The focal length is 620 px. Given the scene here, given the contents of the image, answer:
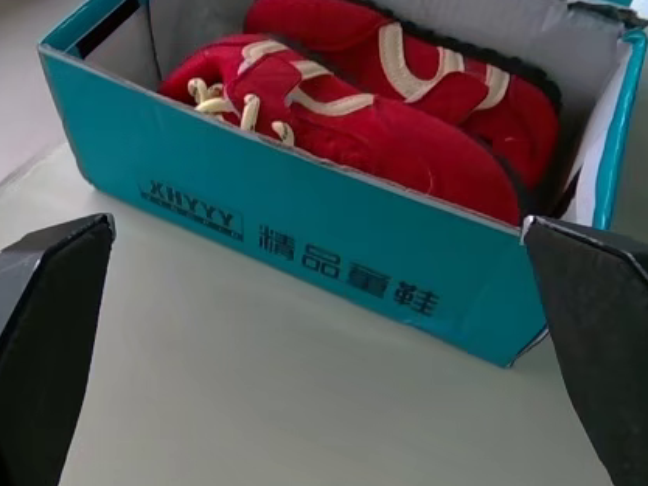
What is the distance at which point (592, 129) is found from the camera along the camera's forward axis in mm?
268

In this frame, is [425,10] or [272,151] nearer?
[272,151]

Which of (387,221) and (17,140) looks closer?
(387,221)

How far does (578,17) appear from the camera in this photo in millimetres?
273

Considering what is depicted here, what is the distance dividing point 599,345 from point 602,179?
0.151 metres

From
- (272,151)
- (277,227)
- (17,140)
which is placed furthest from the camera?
(17,140)

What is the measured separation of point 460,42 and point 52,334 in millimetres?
269

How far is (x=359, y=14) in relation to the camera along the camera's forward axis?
11.47 inches

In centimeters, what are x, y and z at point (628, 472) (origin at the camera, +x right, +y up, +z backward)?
(3.7, -2.8, -8.0)

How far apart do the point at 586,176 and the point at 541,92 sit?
6.7 cm

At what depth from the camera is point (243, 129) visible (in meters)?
0.222

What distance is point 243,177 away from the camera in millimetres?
241

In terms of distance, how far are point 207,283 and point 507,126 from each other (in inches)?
5.93

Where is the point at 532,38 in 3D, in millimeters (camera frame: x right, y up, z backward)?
(96, 95, -287)

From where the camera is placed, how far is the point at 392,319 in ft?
0.909

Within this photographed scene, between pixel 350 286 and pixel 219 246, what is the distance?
0.067 meters

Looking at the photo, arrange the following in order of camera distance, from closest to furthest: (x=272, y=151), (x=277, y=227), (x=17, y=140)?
1. (x=272, y=151)
2. (x=277, y=227)
3. (x=17, y=140)

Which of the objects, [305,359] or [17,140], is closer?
[305,359]

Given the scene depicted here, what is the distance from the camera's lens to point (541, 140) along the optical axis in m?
0.277

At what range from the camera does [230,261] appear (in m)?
0.289

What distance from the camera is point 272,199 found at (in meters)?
0.243

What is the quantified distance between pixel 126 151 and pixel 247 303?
0.086 metres

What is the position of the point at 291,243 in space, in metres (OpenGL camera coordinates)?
(-0.014, 0.000, -0.263)
